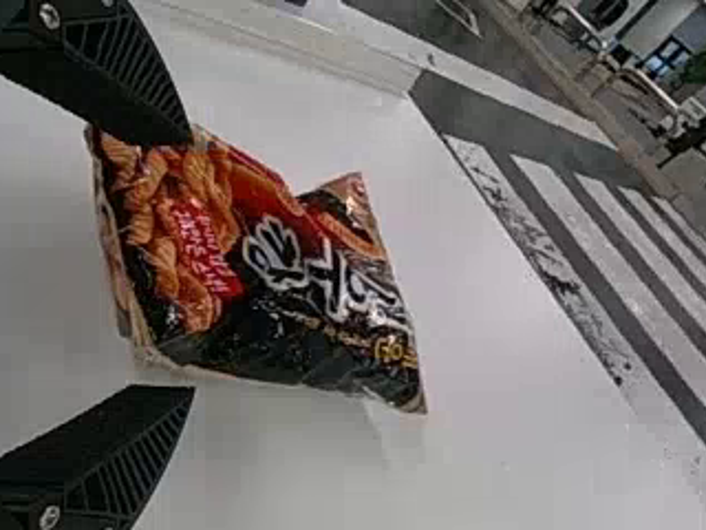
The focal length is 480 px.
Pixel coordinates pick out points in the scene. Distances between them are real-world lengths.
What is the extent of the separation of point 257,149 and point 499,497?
31.4 cm

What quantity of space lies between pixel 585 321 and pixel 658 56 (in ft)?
41.386

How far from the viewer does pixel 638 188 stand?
492.5 centimetres

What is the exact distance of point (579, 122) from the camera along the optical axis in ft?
17.884

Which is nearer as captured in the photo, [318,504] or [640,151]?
[318,504]

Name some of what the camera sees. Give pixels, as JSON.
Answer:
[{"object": "bag", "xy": [274, 274]}]

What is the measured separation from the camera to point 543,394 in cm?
39.6

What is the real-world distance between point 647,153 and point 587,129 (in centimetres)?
98.6

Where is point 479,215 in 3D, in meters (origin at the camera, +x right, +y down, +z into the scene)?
(0.145, -0.057, 0.547)

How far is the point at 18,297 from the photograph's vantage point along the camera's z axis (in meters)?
0.220

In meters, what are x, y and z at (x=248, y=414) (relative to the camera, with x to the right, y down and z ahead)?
(-0.055, 0.078, 0.253)

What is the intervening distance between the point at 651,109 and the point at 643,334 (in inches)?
321.43

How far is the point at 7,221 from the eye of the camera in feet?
0.791

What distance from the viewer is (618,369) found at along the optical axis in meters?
2.156

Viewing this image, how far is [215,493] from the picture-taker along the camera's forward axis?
0.220 meters

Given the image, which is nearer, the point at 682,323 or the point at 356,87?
the point at 356,87

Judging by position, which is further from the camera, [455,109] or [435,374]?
[455,109]

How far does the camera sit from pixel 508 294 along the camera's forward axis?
1.543 ft
